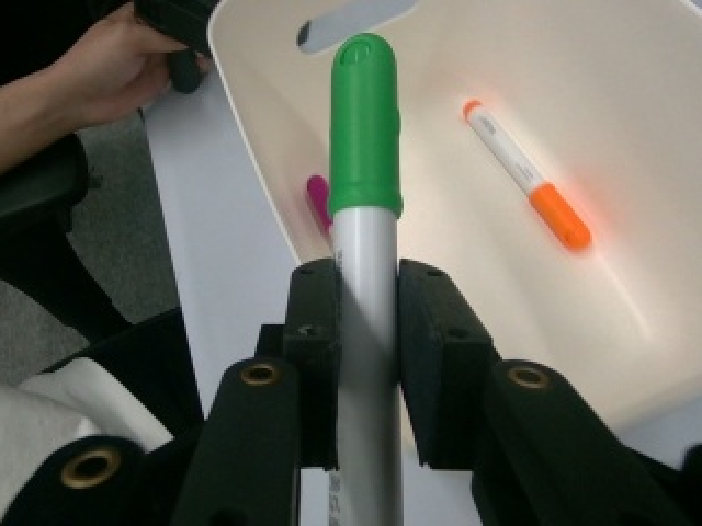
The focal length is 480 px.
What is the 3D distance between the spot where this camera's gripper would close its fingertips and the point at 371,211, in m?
0.021

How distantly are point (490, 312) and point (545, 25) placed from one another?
169mm

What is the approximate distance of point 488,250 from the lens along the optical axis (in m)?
0.310

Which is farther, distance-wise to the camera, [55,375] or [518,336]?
[55,375]

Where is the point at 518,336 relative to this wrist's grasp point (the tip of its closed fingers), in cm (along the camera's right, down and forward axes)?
(9.8, 3.5, 17.5)

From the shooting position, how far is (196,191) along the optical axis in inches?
14.72

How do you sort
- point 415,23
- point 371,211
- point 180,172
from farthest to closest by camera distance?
point 180,172
point 415,23
point 371,211

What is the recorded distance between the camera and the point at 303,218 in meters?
0.304

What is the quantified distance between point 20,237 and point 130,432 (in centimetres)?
20.1

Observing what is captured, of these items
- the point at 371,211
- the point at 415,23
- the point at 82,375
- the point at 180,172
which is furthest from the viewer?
the point at 82,375

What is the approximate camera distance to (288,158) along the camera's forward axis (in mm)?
316

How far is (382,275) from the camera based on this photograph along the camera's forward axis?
0.352 feet

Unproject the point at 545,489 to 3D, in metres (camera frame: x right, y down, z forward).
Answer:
(0.021, 0.025, 0.054)

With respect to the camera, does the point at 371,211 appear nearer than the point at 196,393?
Yes

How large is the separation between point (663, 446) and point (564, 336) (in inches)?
2.81

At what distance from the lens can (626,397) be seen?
0.882 ft

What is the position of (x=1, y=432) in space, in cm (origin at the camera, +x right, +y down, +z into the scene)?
(-24.6, 12.0, 31.4)

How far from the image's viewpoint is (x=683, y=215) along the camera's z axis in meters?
0.245

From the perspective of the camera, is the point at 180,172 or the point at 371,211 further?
the point at 180,172

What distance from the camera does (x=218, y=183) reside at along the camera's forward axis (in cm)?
37.4

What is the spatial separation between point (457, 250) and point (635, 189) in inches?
3.99

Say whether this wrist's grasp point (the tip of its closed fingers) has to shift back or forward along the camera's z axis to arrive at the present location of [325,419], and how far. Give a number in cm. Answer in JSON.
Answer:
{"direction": "back", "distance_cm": 3.5}

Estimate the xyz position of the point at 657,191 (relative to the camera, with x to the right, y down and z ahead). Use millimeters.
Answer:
(157, -37, 256)

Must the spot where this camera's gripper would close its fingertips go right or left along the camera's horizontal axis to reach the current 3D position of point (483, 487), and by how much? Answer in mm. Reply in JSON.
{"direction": "right", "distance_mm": 19}

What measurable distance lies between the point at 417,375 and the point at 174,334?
42.1 cm

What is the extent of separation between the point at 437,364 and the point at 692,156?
0.704 feet

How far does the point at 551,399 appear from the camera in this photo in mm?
67
